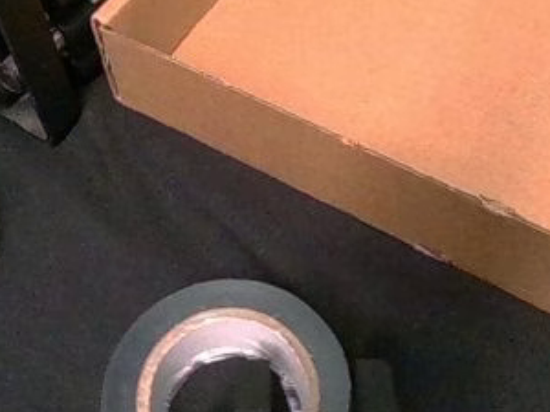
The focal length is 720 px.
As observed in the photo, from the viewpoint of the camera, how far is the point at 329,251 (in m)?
0.22

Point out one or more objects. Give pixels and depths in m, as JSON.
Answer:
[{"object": "silver tape", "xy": [323, 361], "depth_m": 0.185}]

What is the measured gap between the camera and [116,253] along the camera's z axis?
0.712 feet

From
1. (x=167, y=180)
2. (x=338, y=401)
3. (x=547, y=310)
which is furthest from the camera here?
(x=167, y=180)

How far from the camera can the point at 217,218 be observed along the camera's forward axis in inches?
8.77

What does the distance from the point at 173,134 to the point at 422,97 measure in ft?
0.28

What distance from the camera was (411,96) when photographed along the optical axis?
246mm

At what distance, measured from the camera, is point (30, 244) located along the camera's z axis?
219mm

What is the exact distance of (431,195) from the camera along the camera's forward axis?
0.625 ft

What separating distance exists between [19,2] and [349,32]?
0.393 ft

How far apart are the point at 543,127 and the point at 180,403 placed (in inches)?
5.76

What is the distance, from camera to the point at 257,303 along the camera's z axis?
19.0 centimetres

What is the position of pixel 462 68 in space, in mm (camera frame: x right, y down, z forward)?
(67, -49, 252)

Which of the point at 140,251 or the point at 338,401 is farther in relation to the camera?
the point at 140,251

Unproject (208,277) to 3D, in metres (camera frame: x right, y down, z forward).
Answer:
(-0.019, 0.021, 0.213)

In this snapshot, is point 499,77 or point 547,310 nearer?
point 547,310

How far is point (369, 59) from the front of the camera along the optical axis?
0.26 meters
